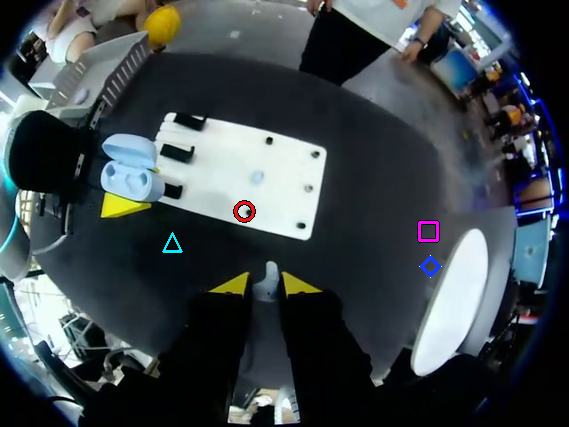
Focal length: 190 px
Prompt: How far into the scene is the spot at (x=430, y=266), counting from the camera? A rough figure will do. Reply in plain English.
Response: The spot at (x=430, y=266) lies at roughly 317 millimeters from the camera.

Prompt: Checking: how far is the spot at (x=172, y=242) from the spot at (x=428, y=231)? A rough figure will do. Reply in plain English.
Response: Straight-line distance, the spot at (x=172, y=242) to the spot at (x=428, y=231): 519 millimeters.

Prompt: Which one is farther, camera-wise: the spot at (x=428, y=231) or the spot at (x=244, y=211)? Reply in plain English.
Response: Checking the spot at (x=428, y=231) against the spot at (x=244, y=211), the farther from the camera turns out to be the spot at (x=428, y=231).

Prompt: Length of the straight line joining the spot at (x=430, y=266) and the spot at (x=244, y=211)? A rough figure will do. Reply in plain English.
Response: The estimated distance from the spot at (x=244, y=211) to the spot at (x=430, y=266) is 441 millimeters.

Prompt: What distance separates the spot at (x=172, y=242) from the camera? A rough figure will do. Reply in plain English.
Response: From where the picture was taken, the spot at (x=172, y=242) is about 263 millimeters away.

